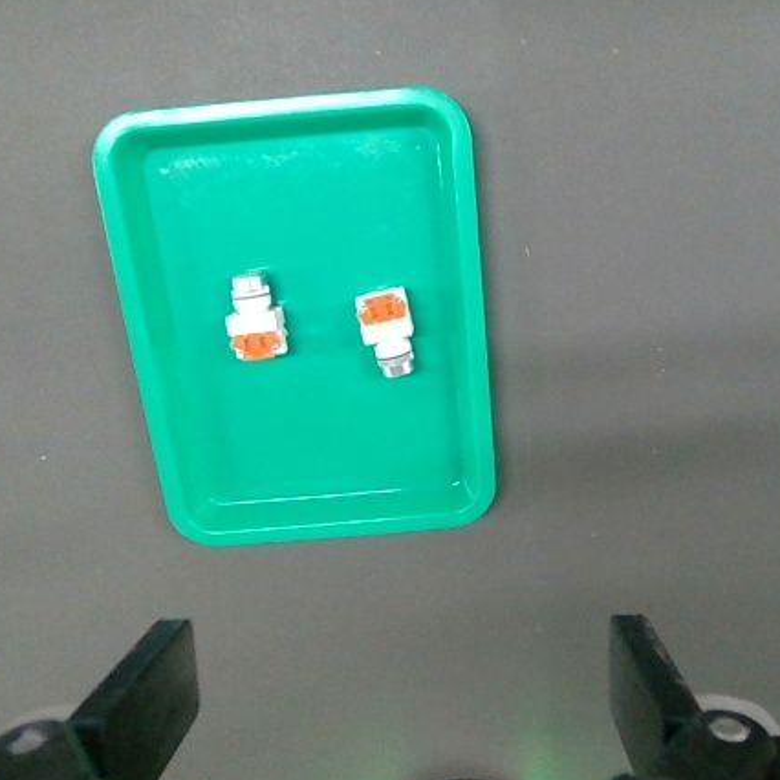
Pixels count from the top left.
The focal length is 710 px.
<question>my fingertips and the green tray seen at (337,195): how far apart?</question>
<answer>42.4 cm</answer>
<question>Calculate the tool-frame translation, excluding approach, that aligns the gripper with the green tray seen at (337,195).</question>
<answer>left by 7.4 cm; up by 17.9 cm</answer>
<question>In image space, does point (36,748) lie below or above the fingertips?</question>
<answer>below</answer>
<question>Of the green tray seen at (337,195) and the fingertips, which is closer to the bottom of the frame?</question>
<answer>the fingertips</answer>
